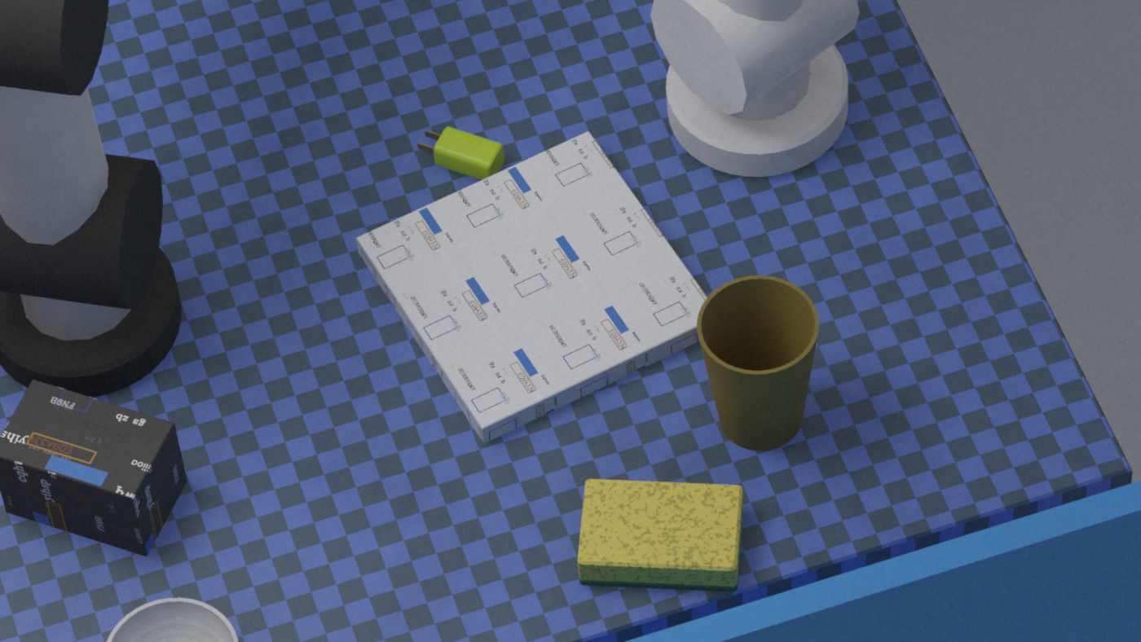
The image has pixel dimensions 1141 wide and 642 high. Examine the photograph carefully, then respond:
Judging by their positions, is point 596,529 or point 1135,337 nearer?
point 596,529

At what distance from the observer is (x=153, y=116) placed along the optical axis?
10.969ft

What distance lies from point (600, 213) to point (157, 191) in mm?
329

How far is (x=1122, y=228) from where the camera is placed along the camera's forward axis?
13.862 feet

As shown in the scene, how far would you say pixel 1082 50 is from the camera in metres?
4.357

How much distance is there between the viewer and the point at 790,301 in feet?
10.131

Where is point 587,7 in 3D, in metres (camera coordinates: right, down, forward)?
(0.013, -0.241, 3.384)

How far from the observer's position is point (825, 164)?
10.765ft

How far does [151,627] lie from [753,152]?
578mm

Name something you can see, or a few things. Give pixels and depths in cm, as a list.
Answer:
- cup (759, 358): 314.2 cm

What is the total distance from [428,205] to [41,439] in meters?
0.358

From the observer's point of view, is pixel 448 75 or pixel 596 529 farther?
pixel 448 75

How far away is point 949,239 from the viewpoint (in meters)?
3.234

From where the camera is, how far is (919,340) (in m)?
3.181

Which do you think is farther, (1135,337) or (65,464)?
(1135,337)

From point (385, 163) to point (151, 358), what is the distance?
249mm

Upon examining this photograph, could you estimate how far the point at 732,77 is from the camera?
318.4cm

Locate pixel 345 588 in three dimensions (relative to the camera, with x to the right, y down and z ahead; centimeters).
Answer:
(-15.8, 18.7, 308.2)
